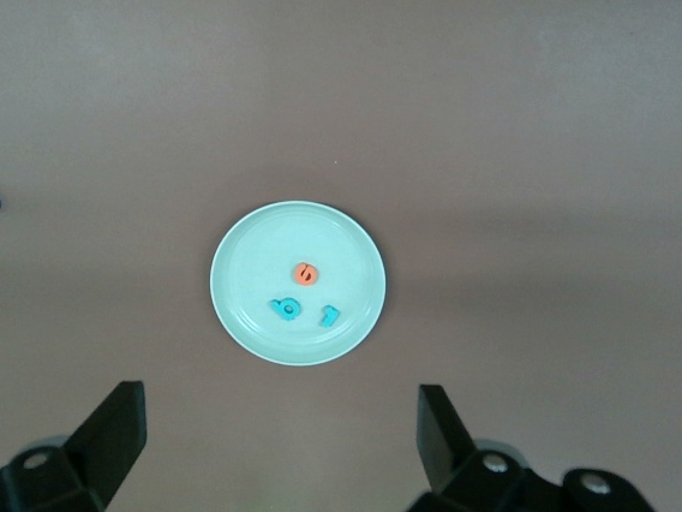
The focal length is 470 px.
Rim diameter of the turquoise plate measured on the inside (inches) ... 7 in
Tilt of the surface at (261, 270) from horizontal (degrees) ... 2°
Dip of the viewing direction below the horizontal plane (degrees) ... 72°
